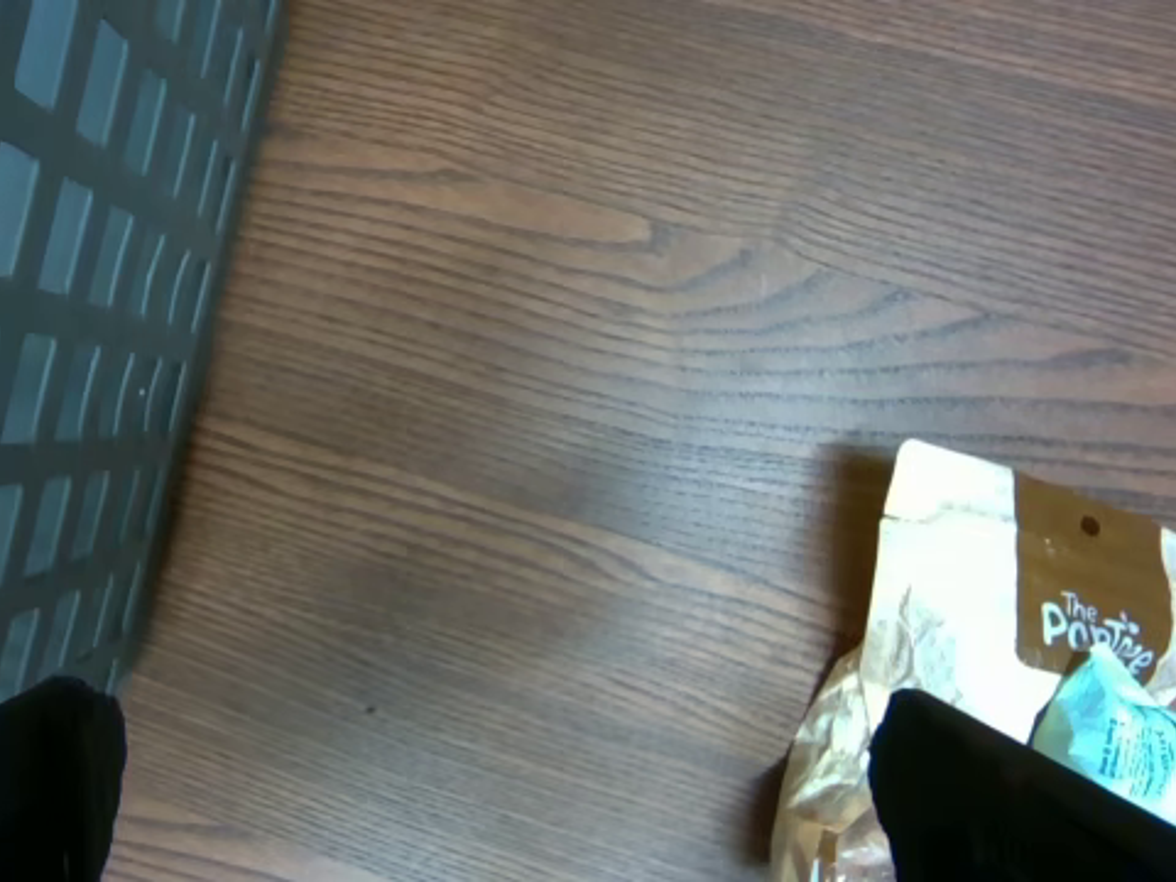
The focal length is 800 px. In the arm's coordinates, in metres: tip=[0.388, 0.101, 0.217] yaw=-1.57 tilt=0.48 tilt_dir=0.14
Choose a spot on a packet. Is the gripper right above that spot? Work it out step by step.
Packet: pixel (1135, 746)
Going straight down, the gripper lands at: (523, 538)
Gap right in the picture ≈ 0.186 m
Gap up in the picture ≈ -0.052 m
Picture right, in the arm's axes = (cos(yaw), sin(yaw)) = (cos(-1.57), sin(-1.57)) = (0.001, -1.000)
Picture up, in the arm's axes = (-sin(yaw), cos(yaw)) = (1.000, 0.001)
Move = gap right · picture right + gap up · picture up = 0.186 · (0.001, -1.000) + (-0.052) · (1.000, 0.001) = (-0.052, -0.186) m
New position = tip + move = (0.388, 0.101) + (-0.052, -0.186) = (0.336, -0.085) m
Distance to move = √((-0.052)² + (-0.186)²) = 0.193 m
Lined up (within 0.02 m)? 0.193 ≥ 0.02, so no
